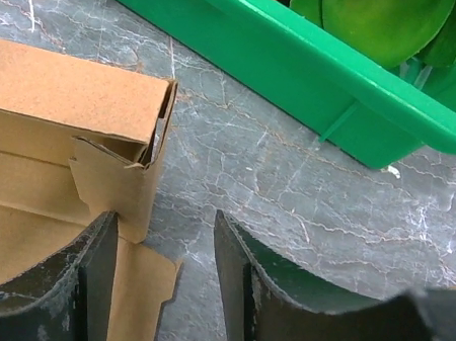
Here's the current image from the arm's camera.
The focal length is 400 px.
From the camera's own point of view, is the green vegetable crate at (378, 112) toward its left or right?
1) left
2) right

2

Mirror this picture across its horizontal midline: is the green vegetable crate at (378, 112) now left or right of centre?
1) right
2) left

1

